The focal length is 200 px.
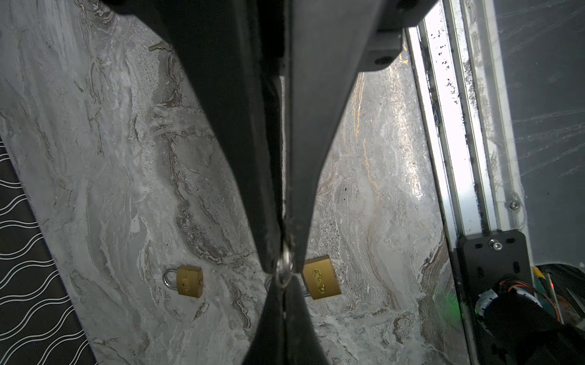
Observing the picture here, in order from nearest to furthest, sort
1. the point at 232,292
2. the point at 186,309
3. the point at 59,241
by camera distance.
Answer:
1. the point at 232,292
2. the point at 186,309
3. the point at 59,241

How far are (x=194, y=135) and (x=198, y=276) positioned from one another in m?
0.223

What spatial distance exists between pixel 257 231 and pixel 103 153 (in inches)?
16.88

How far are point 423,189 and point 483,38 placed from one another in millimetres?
177

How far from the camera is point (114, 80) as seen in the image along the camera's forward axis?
1.078 ft

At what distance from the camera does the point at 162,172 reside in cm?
34.0

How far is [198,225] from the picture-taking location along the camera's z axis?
34.4 cm

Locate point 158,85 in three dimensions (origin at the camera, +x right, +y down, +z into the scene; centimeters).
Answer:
(-19.9, -12.3, 31.7)

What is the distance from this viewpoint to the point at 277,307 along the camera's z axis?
0.212ft

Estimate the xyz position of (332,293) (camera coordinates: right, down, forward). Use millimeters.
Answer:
(68, 173, 307)

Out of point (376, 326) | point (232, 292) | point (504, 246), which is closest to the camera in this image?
point (504, 246)

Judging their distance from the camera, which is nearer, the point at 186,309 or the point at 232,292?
the point at 232,292

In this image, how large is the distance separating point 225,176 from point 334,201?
170mm

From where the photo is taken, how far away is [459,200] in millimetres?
268

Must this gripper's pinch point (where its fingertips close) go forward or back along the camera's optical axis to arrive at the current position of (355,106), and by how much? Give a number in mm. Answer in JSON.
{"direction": "forward", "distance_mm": 179}

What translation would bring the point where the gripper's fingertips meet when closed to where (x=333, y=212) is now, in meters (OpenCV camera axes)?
(0.068, 0.006, 0.207)

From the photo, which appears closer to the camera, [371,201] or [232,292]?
[371,201]

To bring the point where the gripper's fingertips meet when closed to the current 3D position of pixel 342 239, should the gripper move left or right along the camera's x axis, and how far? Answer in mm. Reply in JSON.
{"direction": "right", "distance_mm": 82}

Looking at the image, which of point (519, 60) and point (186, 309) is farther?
point (186, 309)

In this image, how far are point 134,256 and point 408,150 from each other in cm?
48.8

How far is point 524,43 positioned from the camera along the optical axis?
0.758 ft

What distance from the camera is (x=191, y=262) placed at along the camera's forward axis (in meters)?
0.359

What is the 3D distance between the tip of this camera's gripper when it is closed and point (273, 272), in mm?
31

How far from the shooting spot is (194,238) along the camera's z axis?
1.147 feet

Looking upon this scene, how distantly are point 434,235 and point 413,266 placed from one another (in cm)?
5.1

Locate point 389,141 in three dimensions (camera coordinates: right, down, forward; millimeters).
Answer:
(136, -37, 273)

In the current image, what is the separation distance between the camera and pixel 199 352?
38.8 cm
